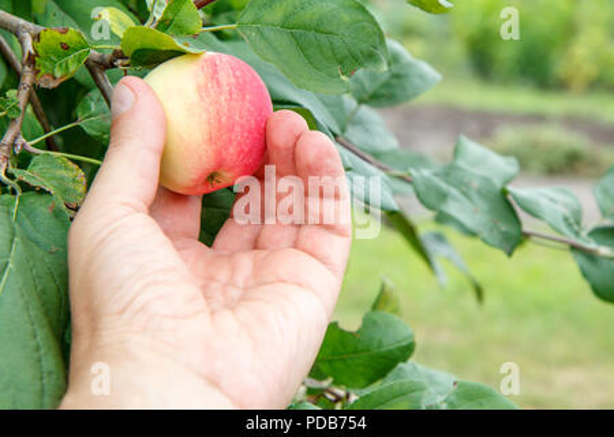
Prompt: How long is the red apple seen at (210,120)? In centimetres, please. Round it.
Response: 6

